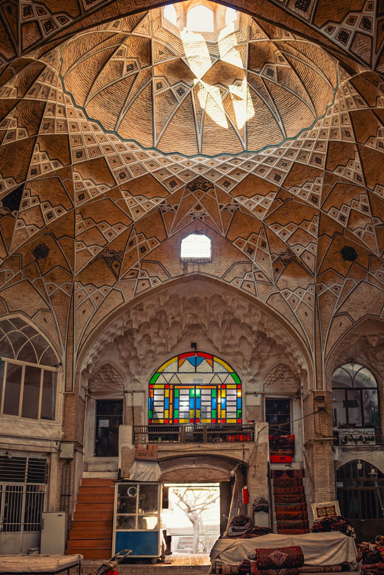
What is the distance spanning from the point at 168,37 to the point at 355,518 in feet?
50.2

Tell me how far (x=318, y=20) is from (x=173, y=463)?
1342 cm

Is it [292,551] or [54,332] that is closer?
[292,551]

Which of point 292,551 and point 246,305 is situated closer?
point 292,551

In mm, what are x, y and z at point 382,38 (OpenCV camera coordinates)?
(3429, -4480, 10672)

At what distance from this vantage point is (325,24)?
1073cm

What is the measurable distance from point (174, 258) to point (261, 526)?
841 cm

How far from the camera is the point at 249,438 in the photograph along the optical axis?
18.6 meters

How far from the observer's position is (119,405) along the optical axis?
802 inches

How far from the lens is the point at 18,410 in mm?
17254

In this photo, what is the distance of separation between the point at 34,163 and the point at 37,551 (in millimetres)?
10500

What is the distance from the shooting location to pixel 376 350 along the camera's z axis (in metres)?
19.8

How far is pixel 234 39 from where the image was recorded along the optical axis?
1617 cm

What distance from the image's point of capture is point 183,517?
31677mm

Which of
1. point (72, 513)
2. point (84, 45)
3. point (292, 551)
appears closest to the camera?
point (292, 551)

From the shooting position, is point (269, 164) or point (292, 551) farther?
point (269, 164)

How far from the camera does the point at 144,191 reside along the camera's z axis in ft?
57.1

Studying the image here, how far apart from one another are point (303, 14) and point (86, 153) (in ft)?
24.3

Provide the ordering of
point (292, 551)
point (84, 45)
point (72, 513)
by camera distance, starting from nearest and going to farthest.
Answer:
point (292, 551) → point (84, 45) → point (72, 513)

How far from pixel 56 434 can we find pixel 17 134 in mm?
8648

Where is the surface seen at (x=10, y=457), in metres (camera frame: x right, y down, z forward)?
(-5.08, 4.77, 16.69)

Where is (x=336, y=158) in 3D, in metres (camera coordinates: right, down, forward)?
(3.92, -3.50, 16.08)

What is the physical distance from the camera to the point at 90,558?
15.7 metres
